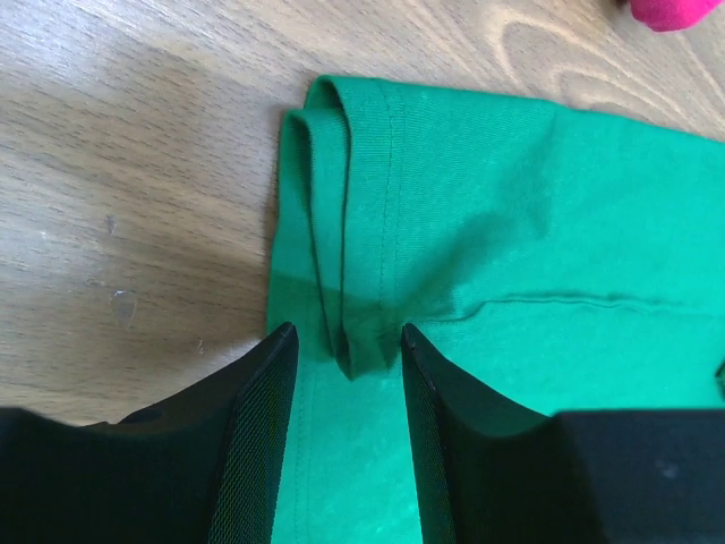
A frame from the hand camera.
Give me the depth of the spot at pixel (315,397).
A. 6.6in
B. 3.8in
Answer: A. 6.6in
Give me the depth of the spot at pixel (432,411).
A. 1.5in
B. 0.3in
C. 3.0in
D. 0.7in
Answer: C. 3.0in
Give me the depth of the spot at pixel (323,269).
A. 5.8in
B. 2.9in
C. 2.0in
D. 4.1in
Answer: A. 5.8in
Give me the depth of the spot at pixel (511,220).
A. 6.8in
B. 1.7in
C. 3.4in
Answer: A. 6.8in
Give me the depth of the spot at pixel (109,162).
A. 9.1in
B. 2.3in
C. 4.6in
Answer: C. 4.6in
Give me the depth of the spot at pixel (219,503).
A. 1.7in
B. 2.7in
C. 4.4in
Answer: B. 2.7in
